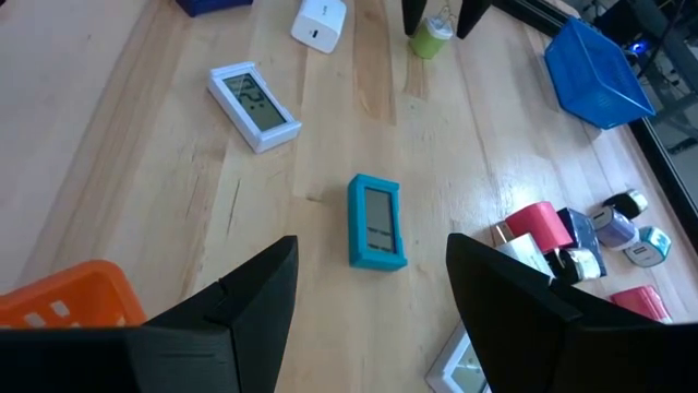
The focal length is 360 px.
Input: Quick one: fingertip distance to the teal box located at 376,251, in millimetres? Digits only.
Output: 122
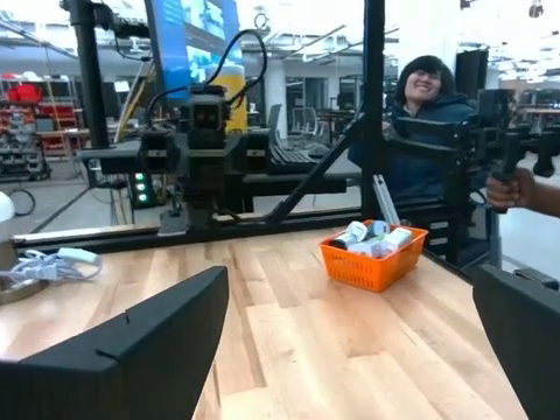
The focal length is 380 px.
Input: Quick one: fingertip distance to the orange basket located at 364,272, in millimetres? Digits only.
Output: 423
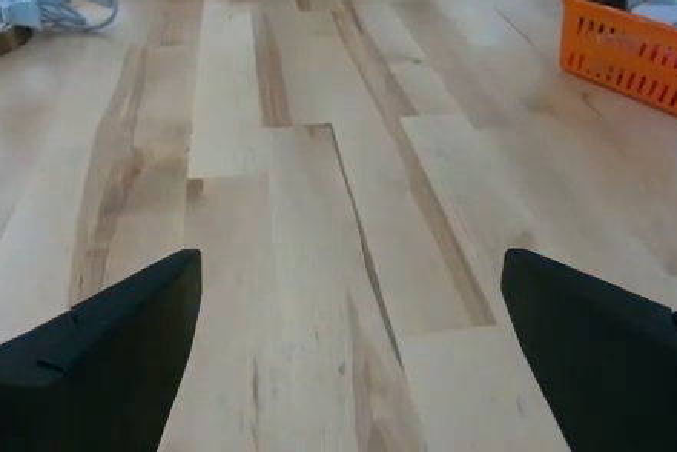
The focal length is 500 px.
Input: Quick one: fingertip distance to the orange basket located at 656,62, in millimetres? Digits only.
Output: 306
